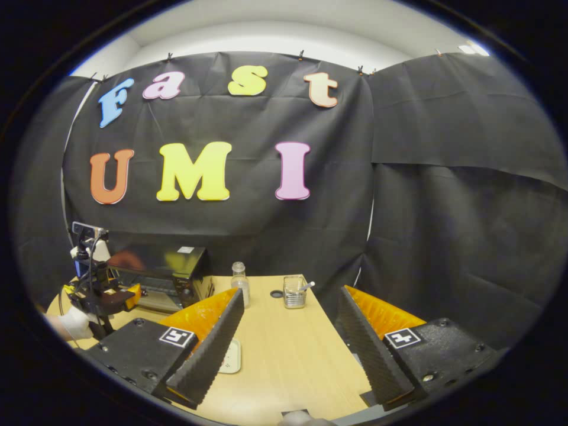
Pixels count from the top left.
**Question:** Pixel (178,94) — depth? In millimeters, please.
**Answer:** 660 millimeters

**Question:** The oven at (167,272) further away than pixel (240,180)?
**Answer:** No

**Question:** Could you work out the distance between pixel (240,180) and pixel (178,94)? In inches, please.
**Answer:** 25.1 inches

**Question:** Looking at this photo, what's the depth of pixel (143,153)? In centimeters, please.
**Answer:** 63.6 centimeters

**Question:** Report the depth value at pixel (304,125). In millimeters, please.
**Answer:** 806 millimeters

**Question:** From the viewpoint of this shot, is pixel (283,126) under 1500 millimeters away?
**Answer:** Yes

